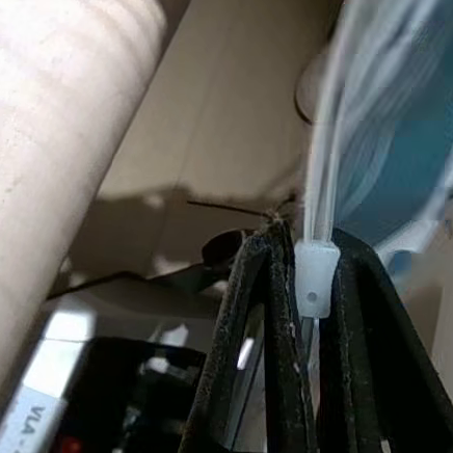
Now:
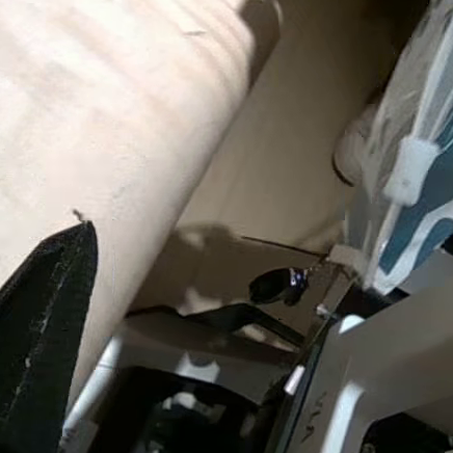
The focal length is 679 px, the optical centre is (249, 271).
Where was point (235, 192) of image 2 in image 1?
[195, 145]
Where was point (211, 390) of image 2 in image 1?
[182, 353]
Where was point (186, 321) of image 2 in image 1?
[151, 285]
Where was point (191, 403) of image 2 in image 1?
[164, 368]
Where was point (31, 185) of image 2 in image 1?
out of view
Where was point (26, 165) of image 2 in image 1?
out of view
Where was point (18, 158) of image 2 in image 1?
out of view
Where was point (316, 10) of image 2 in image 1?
out of view
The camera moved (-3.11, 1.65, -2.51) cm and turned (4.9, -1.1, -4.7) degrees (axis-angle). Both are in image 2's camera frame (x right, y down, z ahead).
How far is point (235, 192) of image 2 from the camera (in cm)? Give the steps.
In image 1: (195, 145)
Lens distortion: small
Without the rotation = (195, 145) rotated by (-4.9, 1.1, 4.7) degrees = (217, 201)
Disparity in x = 217 − 235 = -18 px
Pixels from centre = 217 − 249 = -32 px
Depth = (focal length × move right − pixels from centre × move ahead) ÷ disparity = (679 × (-3.11) − (-32) × (-2.51)) ÷ (-18) = (-2111.69 − 80.32) ÷ (-18) = -2192.01 ÷ (-18) = 121.8 cm
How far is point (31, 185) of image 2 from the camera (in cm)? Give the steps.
In image 1: out of view, so can't triangulate
Depth ≈ 28.9 cm
